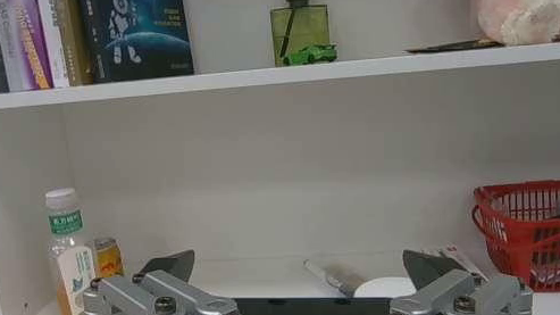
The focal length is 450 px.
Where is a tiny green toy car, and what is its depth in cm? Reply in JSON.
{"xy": [318, 52], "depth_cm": 56.1}
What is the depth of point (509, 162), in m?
0.754
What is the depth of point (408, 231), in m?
0.794
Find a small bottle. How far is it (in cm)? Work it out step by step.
Location: (68, 255)
Edges: (50, 264), (92, 256)
Apparent span = sqrt((92 - 50)^2 + (264 - 256)^2) = 43 px
True span ≈ 5.6 cm
Distance = focal length * true span / apparent span = 450 * 5.6 / 43 = 58.6 cm
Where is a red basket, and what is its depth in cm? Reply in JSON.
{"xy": [559, 255], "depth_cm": 60.8}
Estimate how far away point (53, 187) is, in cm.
76.9
